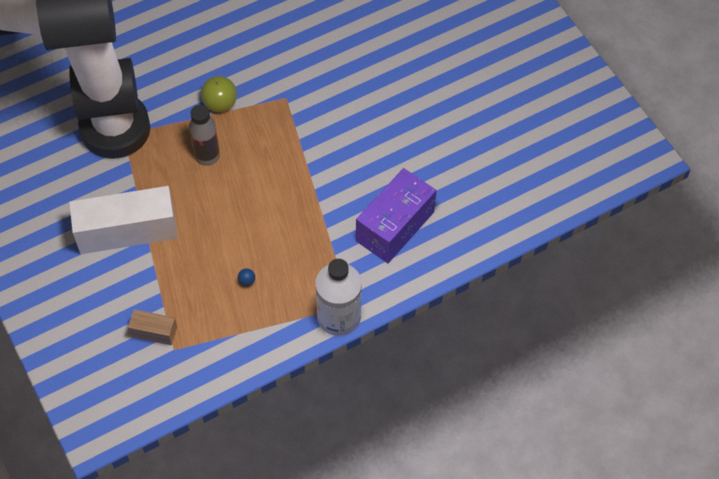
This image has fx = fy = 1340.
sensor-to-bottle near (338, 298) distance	1.98 m.
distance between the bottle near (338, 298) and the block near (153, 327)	0.30 m.
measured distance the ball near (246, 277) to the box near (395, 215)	0.25 m.
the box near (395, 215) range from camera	2.10 m.
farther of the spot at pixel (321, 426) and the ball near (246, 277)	The spot at pixel (321, 426).
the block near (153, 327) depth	2.05 m.
